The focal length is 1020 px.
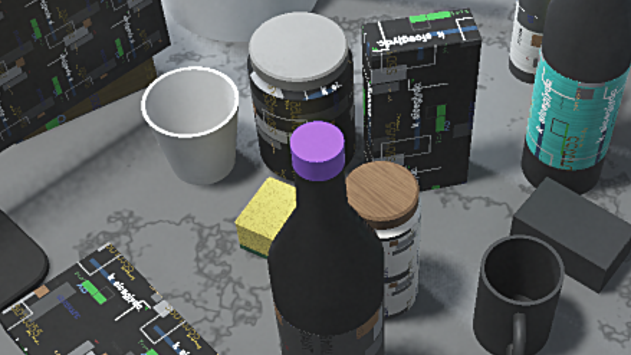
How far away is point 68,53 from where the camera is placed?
87.6 cm

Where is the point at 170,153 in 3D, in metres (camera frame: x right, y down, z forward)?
(-0.125, -0.021, 0.910)

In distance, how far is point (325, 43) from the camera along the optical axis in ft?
2.830

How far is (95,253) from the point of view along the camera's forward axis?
87.5 cm

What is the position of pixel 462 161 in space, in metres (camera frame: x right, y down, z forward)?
(0.131, -0.014, 0.906)

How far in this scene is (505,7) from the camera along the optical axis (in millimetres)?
1080

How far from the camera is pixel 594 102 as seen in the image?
818 millimetres

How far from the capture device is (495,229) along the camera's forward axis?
89.9 centimetres

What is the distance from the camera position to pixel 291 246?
0.633 meters

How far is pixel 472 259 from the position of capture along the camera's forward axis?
0.880m

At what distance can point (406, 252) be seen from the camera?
0.773m
